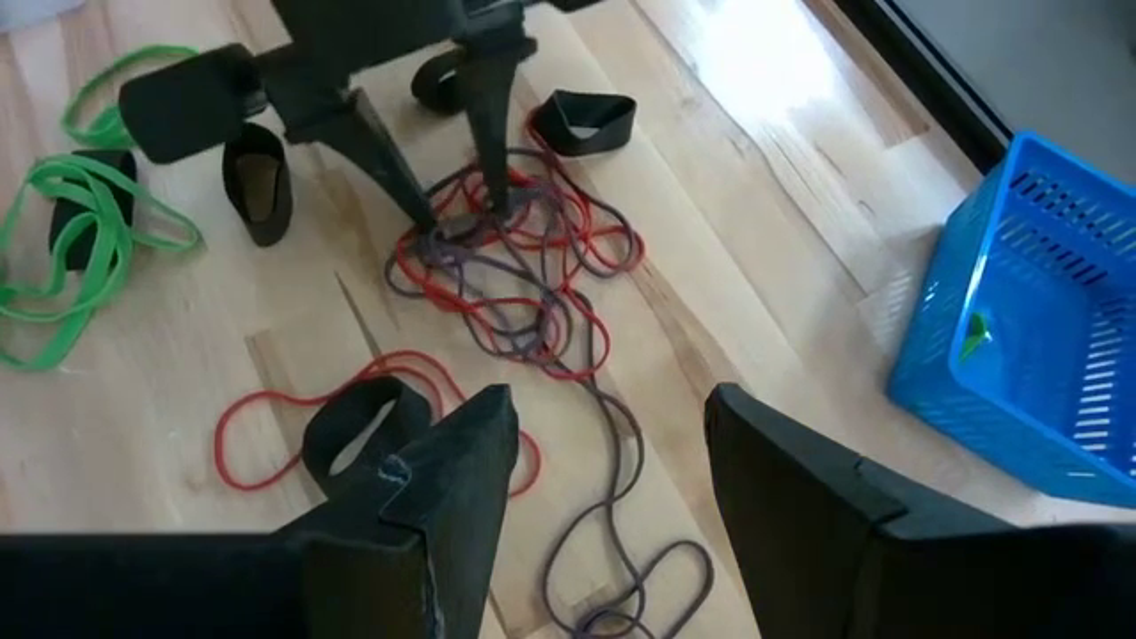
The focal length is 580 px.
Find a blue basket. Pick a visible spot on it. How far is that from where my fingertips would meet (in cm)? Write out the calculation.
Where the fingertips would meet: at (621, 414), depth ≈ 10.9 cm
Blue basket: at (1016, 364), depth ≈ 29.0 cm
Ahead = object depth - fingertip depth = 29.0 - 10.9 = 18.1 cm
Right of the fingertips ≈ 21.9 cm
Down from the fingertips ≈ 0.6 cm
Straight-line distance = √(ahead² + right² + down²) = √(18.1² + 21.9² + 0.6²) = 28.4 cm
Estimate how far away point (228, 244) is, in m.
0.249
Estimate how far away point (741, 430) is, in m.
0.089
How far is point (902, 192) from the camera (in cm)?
32.6
